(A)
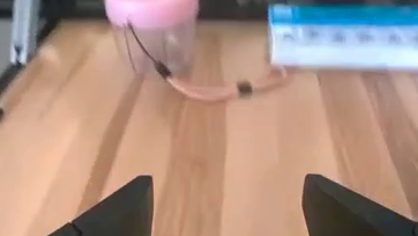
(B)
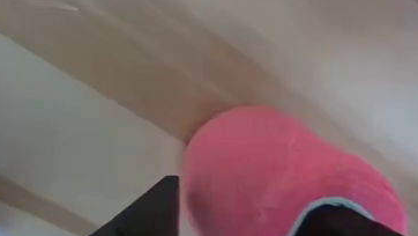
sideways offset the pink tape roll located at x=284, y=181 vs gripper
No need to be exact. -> 1 centimeter to the right.
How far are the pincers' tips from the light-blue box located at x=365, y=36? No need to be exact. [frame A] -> Approx. 33 centimeters.
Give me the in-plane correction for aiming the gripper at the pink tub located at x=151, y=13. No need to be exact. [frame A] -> 5 centimeters to the left, then 3 centimeters up.
